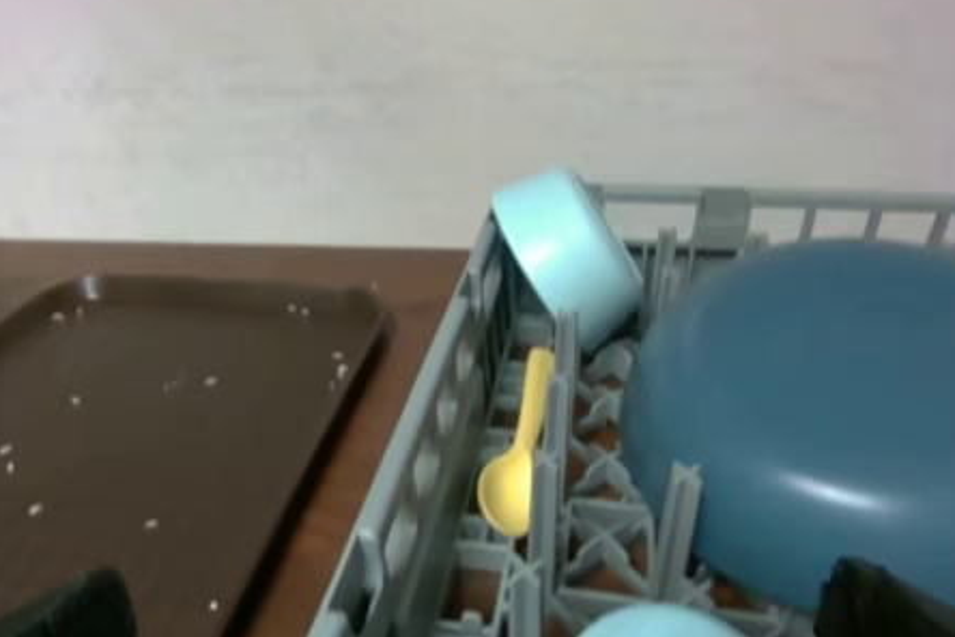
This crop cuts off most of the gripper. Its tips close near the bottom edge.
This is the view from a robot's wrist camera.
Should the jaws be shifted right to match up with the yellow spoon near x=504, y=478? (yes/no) Yes
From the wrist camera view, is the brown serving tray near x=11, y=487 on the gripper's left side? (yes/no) Yes
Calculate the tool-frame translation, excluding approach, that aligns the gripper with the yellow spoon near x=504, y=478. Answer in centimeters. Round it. Right: 2 cm; down: 12 cm
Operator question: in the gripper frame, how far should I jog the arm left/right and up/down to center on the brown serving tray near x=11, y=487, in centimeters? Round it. Left: 26 cm; down: 16 cm
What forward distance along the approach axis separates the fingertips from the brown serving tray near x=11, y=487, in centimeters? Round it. 26 cm
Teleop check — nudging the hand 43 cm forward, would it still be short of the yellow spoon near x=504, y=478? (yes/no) No
